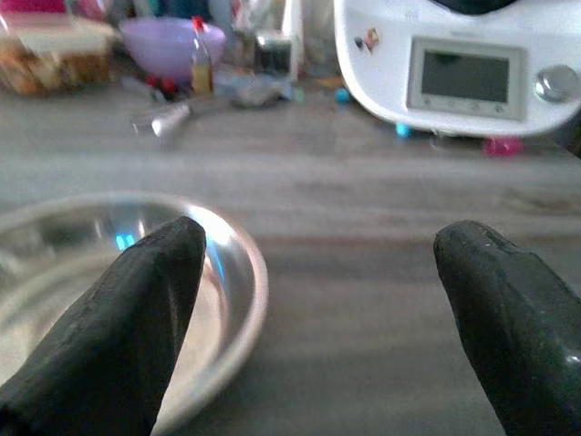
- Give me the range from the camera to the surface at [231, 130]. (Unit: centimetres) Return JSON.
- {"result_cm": 36.7}
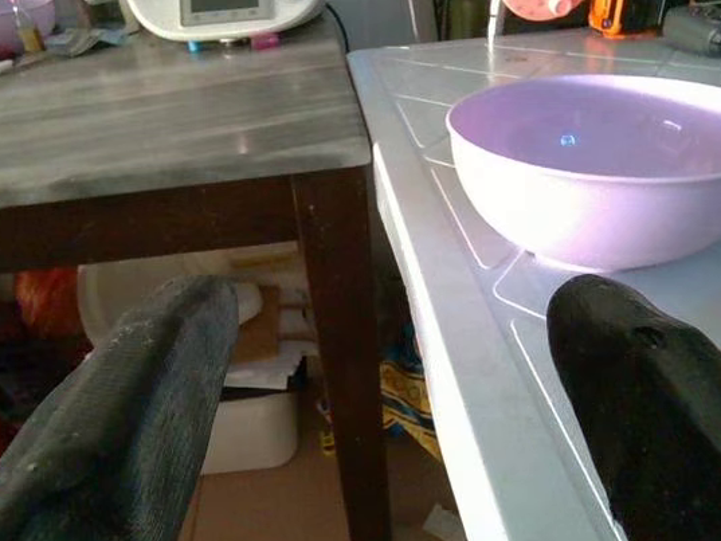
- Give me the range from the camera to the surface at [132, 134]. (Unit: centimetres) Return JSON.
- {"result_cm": 46.1}
